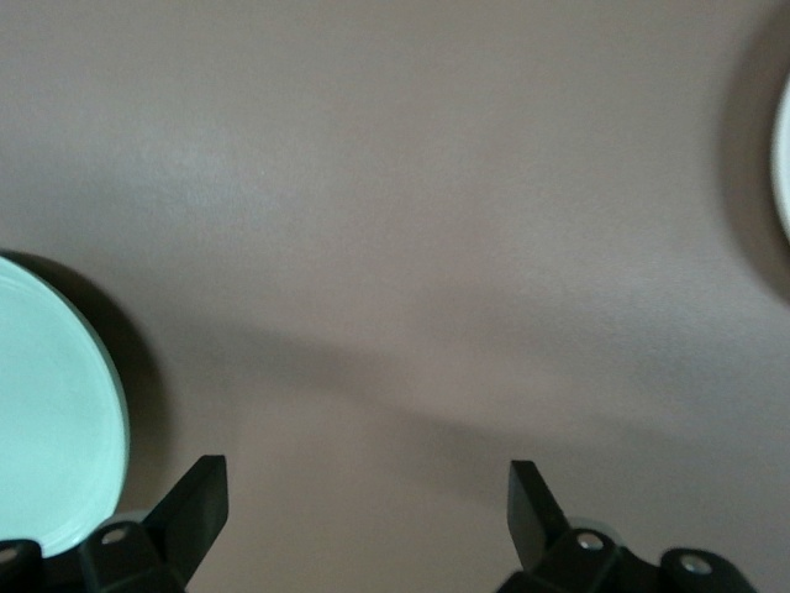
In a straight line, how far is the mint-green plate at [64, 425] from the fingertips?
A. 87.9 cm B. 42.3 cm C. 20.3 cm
C.
